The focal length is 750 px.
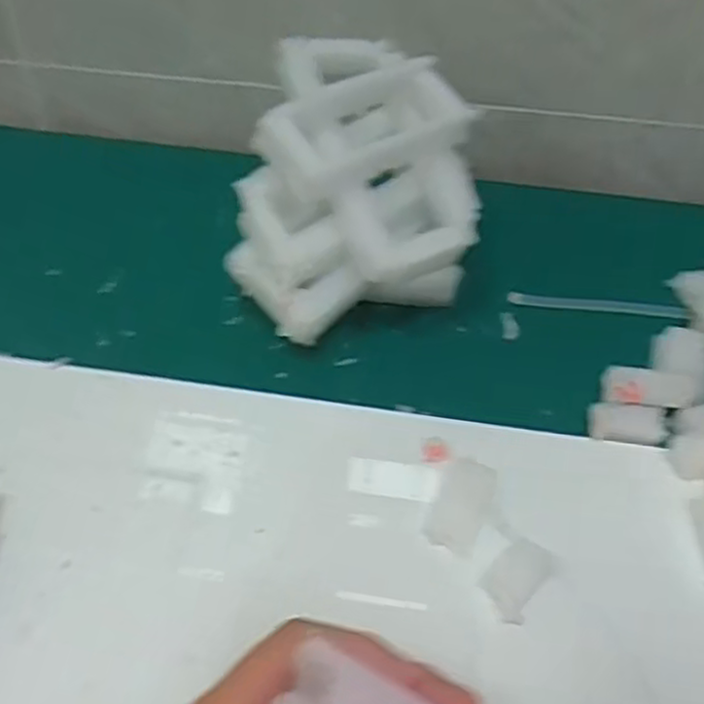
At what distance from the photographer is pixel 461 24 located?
2.030 ft

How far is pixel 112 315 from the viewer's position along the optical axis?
1.832ft

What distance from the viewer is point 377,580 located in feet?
1.396

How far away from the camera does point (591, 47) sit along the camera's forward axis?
0.615 m

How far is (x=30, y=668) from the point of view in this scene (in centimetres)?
38.3

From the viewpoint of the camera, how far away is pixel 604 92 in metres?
0.639

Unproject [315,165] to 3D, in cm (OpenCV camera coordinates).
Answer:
(-2.2, -11.5, 46.1)

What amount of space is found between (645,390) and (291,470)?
238mm

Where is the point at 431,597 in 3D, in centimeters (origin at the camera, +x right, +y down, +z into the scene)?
(4.4, 13.8, 41.9)

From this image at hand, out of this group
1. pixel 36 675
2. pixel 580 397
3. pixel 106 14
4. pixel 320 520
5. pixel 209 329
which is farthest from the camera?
pixel 106 14

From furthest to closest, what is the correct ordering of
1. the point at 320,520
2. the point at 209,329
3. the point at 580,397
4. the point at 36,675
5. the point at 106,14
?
the point at 106,14 → the point at 209,329 → the point at 580,397 → the point at 320,520 → the point at 36,675

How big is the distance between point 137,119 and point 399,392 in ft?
1.215

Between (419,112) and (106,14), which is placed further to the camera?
(106,14)

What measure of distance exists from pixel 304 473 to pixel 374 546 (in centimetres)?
6.3

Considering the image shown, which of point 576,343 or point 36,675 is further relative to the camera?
point 576,343

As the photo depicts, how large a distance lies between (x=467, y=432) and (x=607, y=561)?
112 mm

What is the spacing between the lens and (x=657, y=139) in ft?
2.193

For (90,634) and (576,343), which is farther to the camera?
(576,343)

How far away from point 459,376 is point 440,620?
0.562ft

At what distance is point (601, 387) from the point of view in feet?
1.656

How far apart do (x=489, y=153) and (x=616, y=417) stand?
0.277 metres

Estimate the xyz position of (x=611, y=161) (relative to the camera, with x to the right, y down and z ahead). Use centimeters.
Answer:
(23.7, -17.4, 68.3)

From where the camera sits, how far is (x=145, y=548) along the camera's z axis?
427 mm
